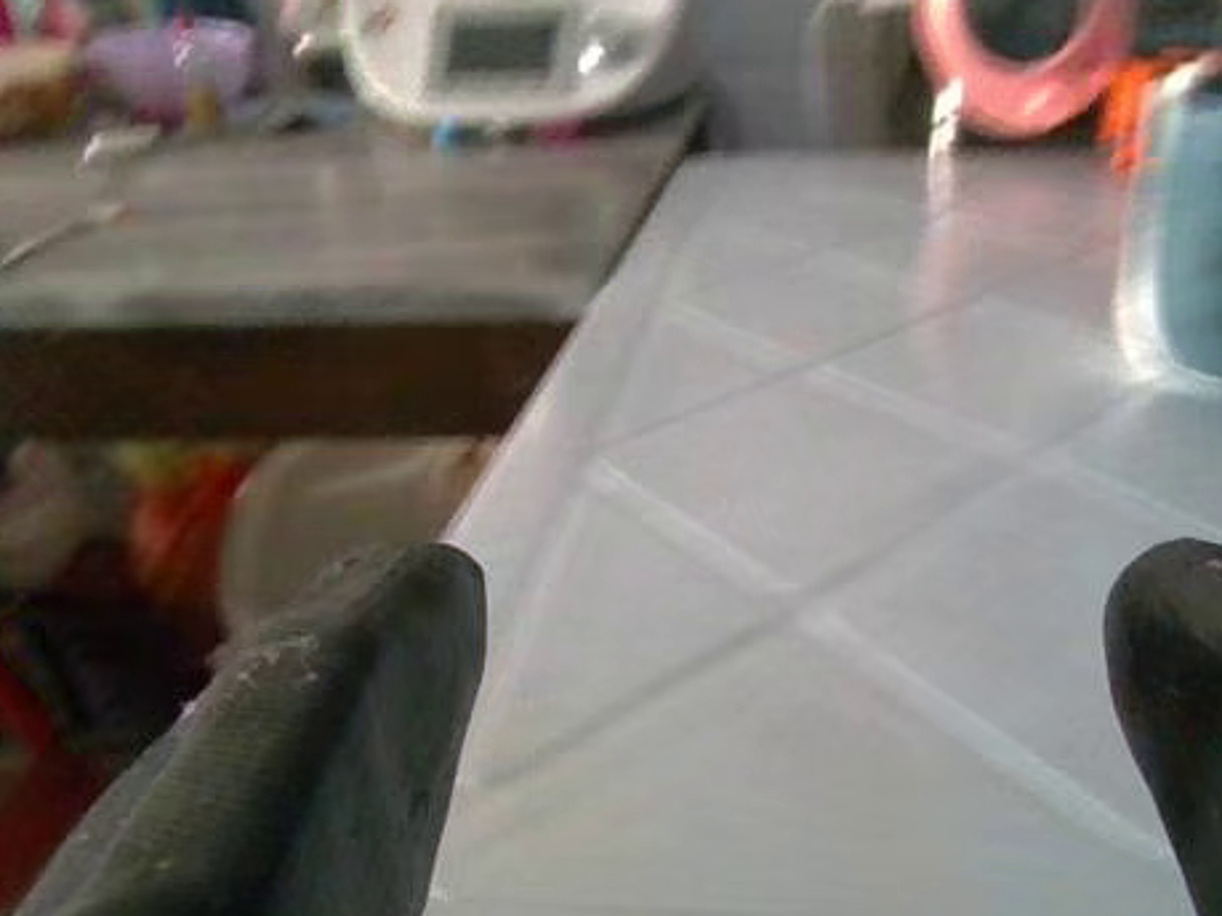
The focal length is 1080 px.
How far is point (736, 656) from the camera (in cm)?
24.2
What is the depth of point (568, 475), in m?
0.329
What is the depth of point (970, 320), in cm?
44.9
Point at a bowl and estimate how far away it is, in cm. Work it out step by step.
Location: (150, 67)
Endpoints: (98, 79), (252, 65)
Size in the image = √((252 − 98)² + (79 − 65)²) = 155 px
Physical size ≈ 13.1 cm
Depth = focal length × physical size / size in the image = 1080 × 13.1 / 155 = 91.3 cm
